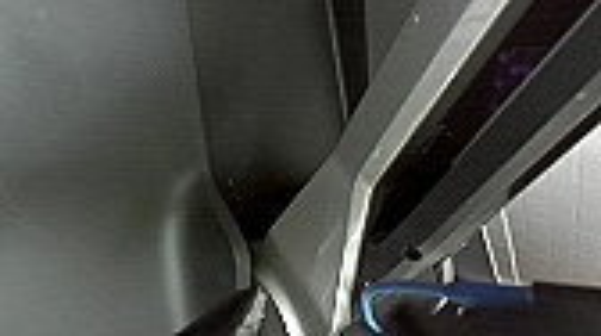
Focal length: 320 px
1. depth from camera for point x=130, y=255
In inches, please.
That's 8.3 inches.
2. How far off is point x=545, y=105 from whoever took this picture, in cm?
Around 11.2 centimeters.
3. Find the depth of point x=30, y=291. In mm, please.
About 179 millimeters from the camera.
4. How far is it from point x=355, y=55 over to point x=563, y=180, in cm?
It comes to 102.1 centimeters.
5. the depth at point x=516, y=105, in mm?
Its depth is about 119 millimeters.
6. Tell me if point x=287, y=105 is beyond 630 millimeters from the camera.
No
